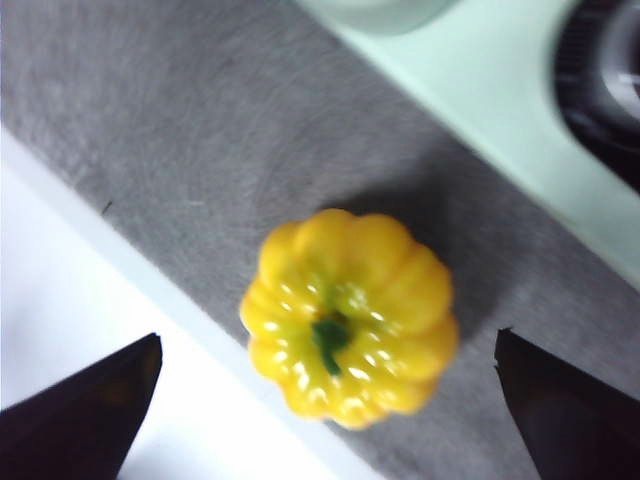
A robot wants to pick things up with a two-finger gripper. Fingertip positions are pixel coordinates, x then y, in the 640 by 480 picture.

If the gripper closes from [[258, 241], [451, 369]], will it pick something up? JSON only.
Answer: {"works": true}

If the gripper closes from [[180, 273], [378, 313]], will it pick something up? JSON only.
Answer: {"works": false, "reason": "finger_hits_object"}

